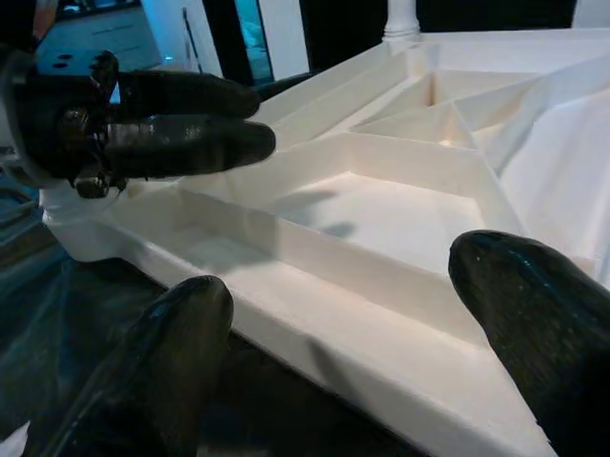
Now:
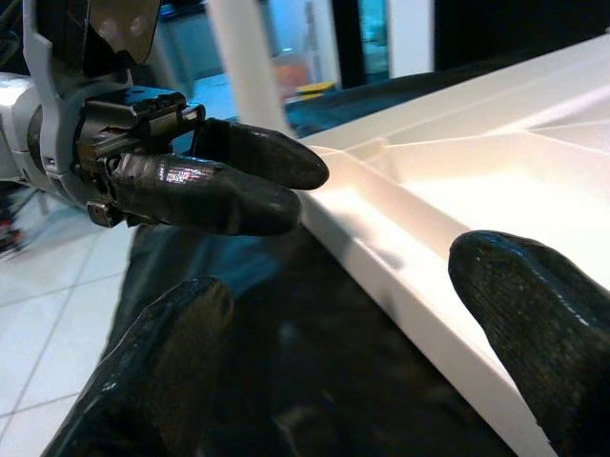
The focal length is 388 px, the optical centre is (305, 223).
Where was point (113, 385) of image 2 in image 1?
on the gripper
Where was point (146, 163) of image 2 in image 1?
moved
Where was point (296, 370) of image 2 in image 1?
hidden
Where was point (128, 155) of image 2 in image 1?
moved
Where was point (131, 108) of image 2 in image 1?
moved
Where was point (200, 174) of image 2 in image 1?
moved
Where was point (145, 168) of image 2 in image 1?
moved
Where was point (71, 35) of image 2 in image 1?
out of view
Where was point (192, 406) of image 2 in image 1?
on the gripper
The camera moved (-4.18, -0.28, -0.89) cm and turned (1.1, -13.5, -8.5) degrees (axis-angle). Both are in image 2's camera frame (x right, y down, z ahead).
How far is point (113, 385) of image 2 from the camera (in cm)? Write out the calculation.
In image 1: it moves with the camera, so can't triangulate
Estimated depth ≈ 6.1 cm
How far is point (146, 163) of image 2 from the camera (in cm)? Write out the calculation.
In image 1: it moved, so can't triangulate
Estimated depth ≈ 14.0 cm
